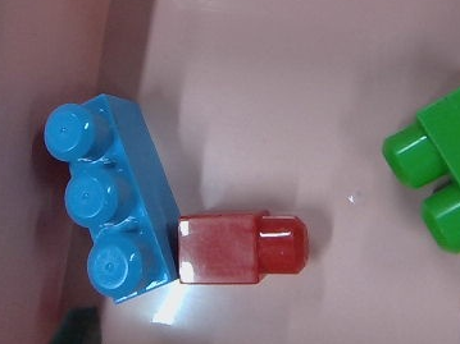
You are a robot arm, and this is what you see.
how far to the box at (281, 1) from the fingertips
=> 187 millimetres
